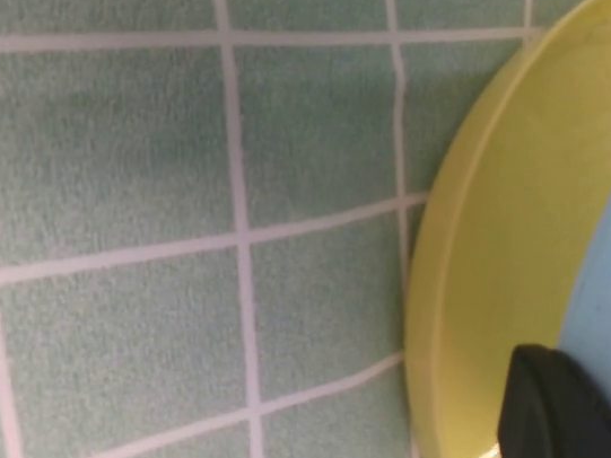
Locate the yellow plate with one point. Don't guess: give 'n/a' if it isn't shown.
(509, 234)
